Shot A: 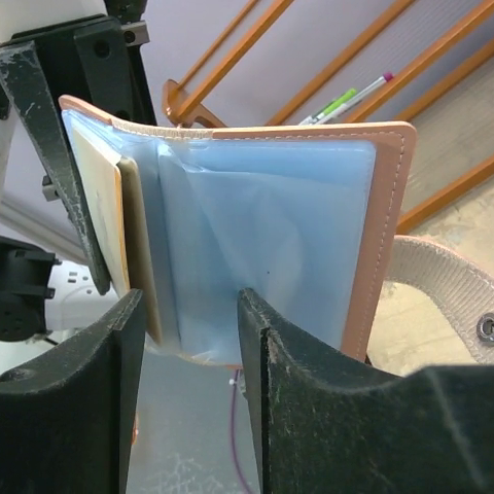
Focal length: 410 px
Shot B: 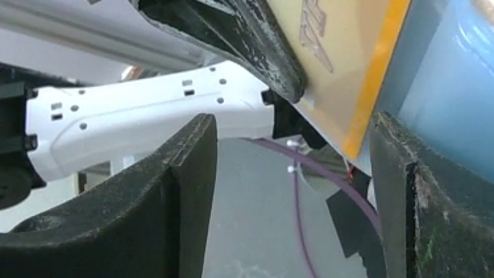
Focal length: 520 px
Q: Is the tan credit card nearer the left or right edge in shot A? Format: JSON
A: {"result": "left"}
